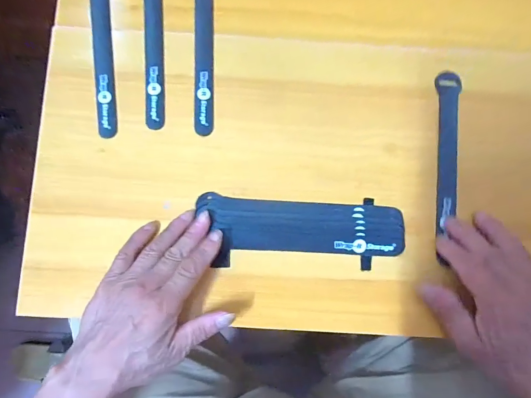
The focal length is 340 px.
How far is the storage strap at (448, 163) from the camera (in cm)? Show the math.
Opposite edges: (443, 71), (443, 232)
Real span ≈ 16.1 cm
Span in pixels = 232 - 71 = 161 px
Depth = focal length × real span / span in pixels = 340 × 16.1 / 161 = 34.0 cm
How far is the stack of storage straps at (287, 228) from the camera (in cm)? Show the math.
Opposite edges: (196, 214), (404, 228)
Real span ≈ 20.4 cm
Span in pixels = √((404 - 196)² + (228 - 214)²) = 208 px
Depth = focal length × real span / span in pixels = 340 × 20.4 / 208 = 33.3 cm
